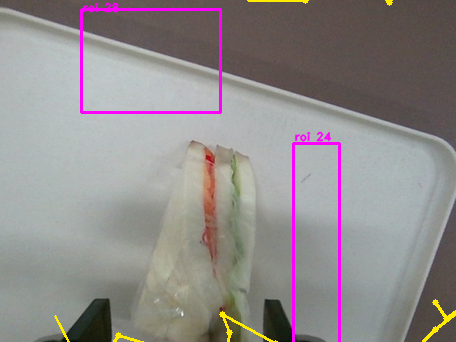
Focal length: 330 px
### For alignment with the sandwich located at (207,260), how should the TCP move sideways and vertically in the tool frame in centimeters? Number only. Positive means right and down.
0.9, -0.9

